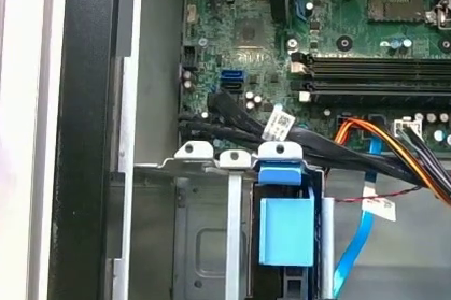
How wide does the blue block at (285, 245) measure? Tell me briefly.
Edge to edge, the blue block at (285, 245) spans 21 mm.

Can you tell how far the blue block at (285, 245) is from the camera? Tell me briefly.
Measured from the camera, the blue block at (285, 245) is 166 mm away.

